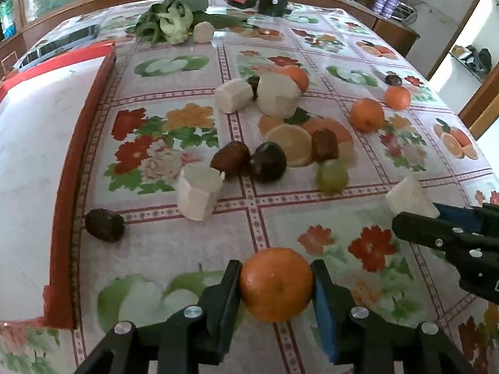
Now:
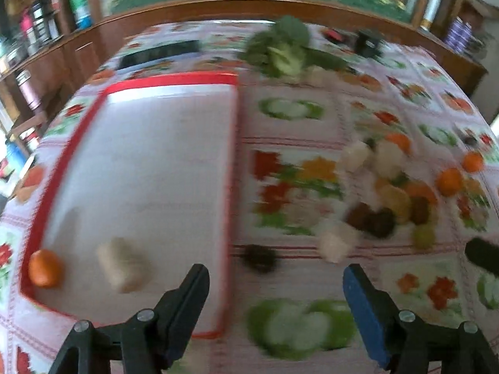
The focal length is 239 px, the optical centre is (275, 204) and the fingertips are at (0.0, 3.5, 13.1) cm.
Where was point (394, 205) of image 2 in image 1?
[288, 145]
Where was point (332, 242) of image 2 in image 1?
[187, 192]
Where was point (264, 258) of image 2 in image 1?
[100, 225]
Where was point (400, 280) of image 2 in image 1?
[304, 236]
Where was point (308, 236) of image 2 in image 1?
[167, 192]
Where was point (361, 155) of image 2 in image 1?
[233, 90]
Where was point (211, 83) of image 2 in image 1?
[90, 58]
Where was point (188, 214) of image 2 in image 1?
[46, 191]
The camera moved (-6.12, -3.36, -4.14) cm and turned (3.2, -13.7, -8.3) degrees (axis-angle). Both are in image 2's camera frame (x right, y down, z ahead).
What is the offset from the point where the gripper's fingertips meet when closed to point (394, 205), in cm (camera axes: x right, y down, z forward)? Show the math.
Same point in image 1: (288, 145)
Lens distortion: large, but it has little effect on this depth
Without the rotation = (288, 145) rotated by (-3.2, 13.7, 8.3) degrees = (354, 163)
Disparity in y = 163 - 205 = -42 px
Pixels from centre = 163 - 204 = -41 px
Depth = (focal length · move down - pixels from centre · move ahead) / disparity = (239 · (-3.36) - (-41) · (-4.14)) / (-42) = (-803.04 - 169.74) / (-42) = -972.78 / (-42) = 23.2 cm
Right of the camera ≈ 12.7 cm
Down from the camera ≈ 0.1 cm
From the fingertips = (right, down, depth) - fingertips = (12.7, 0.1, 23.2) - (0.0, 3.5, 13.1) = (12.7, -3.4, 10.1) cm
Is that point where the fingertips would close? no
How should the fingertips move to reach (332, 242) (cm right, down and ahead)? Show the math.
Same point in image 1: (187, 192)
Lens distortion: small
Without the rotation = (187, 192) rotated by (-3.2, 13.7, 8.3) degrees = (249, 198)
Disparity in x = 249 - 332 = -83 px
Pixels from centre = 249 - 275 = -26 px
Depth = (focal length · move right - pixels from centre · move ahead) / disparity = (239 · (-6.12) - (-26) · (-4.14)) / (-83) = (-1462.68 - 107.64) / (-83) = -1570.32 / (-83) = 18.9 cm
Right of the camera ≈ 4.7 cm
Down from the camera ≈ 3.1 cm
From the fingertips = (right, down, depth) - fingertips = (4.7, 3.1, 18.9) - (0.0, 3.5, 13.1) = (4.7, -0.4, 5.8) cm
Is that point where the fingertips would close? no
